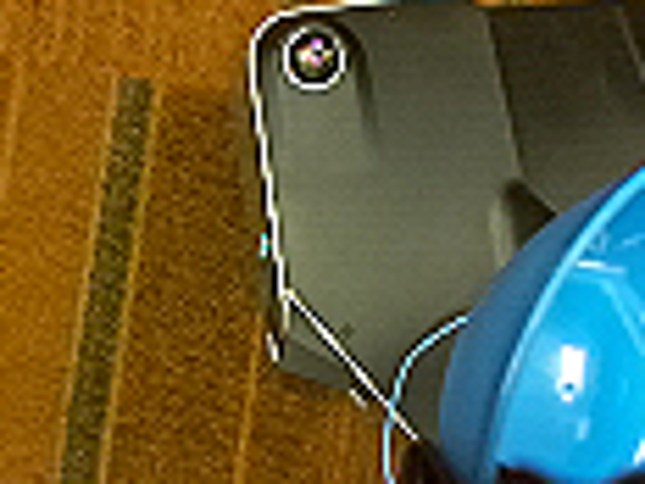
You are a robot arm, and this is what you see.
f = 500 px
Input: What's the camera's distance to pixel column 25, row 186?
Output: 70 cm
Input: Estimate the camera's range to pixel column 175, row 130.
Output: 71 cm
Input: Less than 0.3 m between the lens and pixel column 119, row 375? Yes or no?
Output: no
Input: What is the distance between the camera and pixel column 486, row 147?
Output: 44 cm
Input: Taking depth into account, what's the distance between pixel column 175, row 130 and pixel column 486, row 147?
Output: 45 cm
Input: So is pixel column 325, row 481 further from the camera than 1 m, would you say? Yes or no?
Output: no
